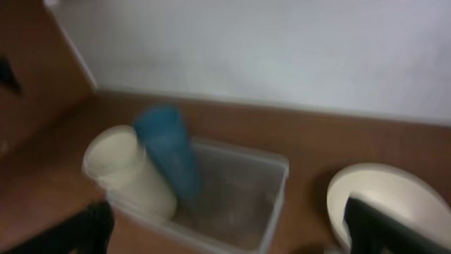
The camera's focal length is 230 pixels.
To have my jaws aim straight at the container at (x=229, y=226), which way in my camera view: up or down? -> down
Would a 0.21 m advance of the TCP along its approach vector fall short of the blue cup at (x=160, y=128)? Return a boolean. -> true
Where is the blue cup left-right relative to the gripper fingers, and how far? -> left 0.113 m
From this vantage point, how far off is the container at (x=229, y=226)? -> about 0.443 m
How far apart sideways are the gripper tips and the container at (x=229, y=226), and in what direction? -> right 0.010 m
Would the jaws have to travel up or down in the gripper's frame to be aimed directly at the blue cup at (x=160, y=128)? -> down
